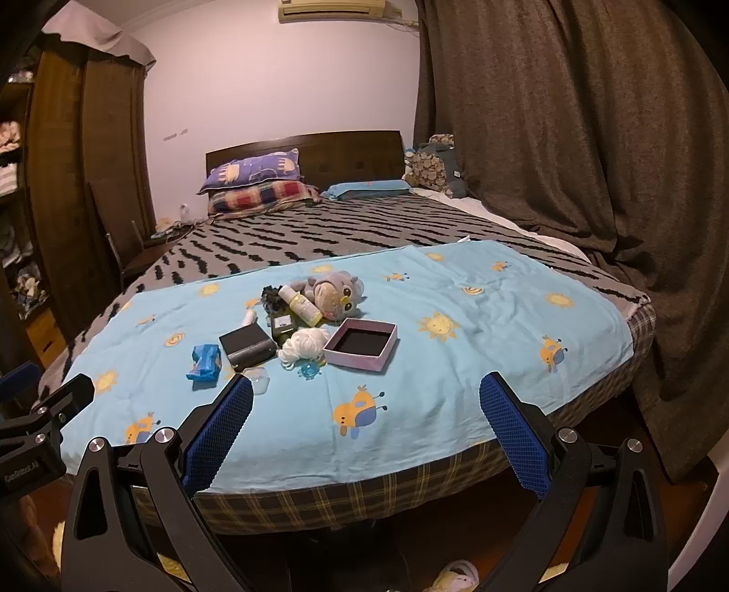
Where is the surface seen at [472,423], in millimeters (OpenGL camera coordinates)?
(124, -142, -282)

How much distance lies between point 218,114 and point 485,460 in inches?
92.44

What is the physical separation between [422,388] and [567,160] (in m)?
1.080

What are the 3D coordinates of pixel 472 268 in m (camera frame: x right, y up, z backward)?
(0.256, 0.074, -0.625)

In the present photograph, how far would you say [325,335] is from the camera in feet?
1.256

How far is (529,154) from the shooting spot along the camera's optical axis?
3.089ft

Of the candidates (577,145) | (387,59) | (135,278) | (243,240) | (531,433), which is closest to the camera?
(531,433)

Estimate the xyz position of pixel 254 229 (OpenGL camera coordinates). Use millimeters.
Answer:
(-514, 334, -1229)

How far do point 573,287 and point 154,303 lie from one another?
98.2 centimetres

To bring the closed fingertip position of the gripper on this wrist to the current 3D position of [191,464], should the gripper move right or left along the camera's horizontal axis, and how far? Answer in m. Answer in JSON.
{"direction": "left", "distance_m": 0.050}

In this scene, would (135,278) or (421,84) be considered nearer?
(135,278)

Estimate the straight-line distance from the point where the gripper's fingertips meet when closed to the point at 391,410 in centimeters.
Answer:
17.9

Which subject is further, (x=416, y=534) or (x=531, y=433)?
(x=416, y=534)

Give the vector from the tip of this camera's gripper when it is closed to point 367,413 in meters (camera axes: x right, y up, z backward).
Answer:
(0.003, -0.086, -0.155)

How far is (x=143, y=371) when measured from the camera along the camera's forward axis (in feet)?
1.141

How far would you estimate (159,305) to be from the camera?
0.553 meters

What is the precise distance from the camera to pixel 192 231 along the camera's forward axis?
1.338 metres

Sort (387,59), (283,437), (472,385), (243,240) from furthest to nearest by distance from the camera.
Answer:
(387,59) → (243,240) → (472,385) → (283,437)

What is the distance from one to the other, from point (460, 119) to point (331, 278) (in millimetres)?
1563

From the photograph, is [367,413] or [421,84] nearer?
[367,413]

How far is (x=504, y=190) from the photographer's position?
1172mm

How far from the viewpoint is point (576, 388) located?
0.311 metres

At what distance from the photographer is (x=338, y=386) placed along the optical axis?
318 mm

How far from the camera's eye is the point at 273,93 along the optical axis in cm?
156.7

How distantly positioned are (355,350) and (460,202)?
4.595 feet

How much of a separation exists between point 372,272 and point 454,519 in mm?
638

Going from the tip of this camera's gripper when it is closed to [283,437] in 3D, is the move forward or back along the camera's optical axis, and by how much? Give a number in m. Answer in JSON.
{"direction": "forward", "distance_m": 0.136}
